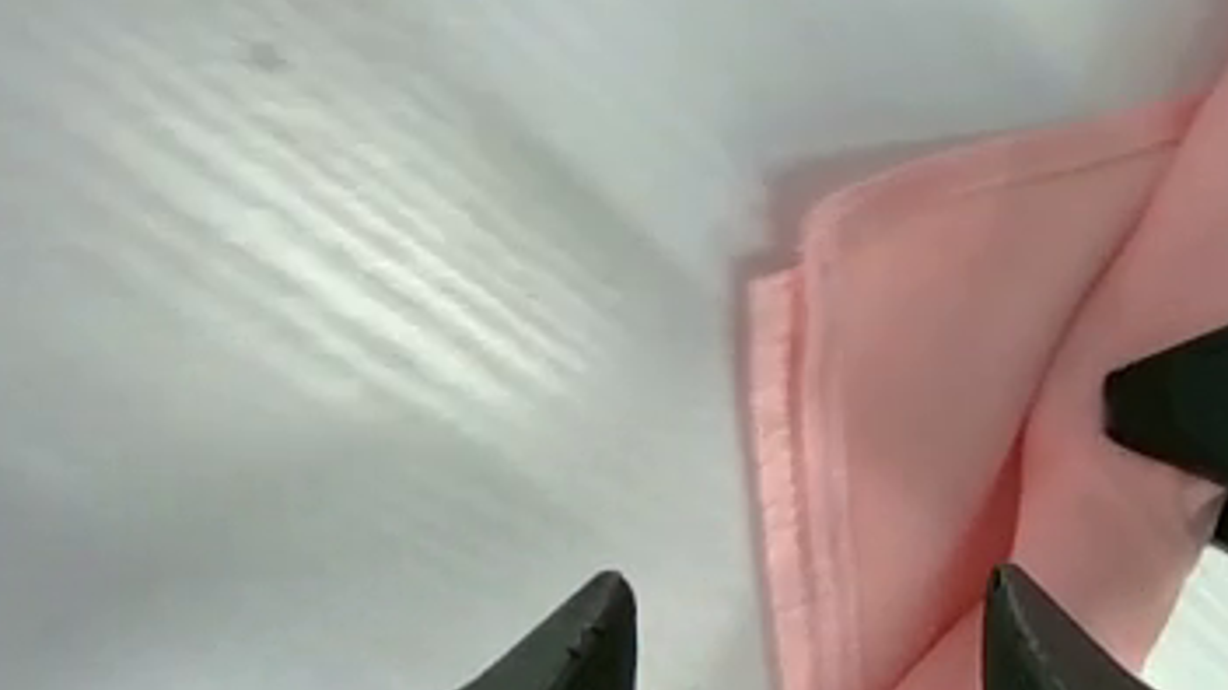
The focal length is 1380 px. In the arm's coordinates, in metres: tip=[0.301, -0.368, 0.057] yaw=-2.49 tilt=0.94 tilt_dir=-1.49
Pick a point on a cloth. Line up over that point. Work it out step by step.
Cloth: pixel (949, 320)
Spot straight below the gripper: (594, 518)
Error right in the picture: about 0.064 m
Error up in the picture: about 0.024 m
Picture right, in the arm's axes = (cos(yaw), sin(yaw)) = (cos(-2.49), sin(-2.49)) = (-0.795, -0.606)
Picture up, in the arm's axes = (-sin(yaw), cos(yaw)) = (0.606, -0.795)
Move = error right * picture right + error up * picture up = 0.064 * (-0.795, -0.606) + 0.024 * (0.606, -0.795) = (-0.036, -0.058) m
Target = tip + move = (0.301, -0.368) + (-0.036, -0.058) = (0.265, -0.426) m
Length of the move = sqrt((-0.036)^2 + (-0.058)^2) = 0.068 m
Lined up before the move (within 0.02 m)? 0.068 >= 0.02, so no
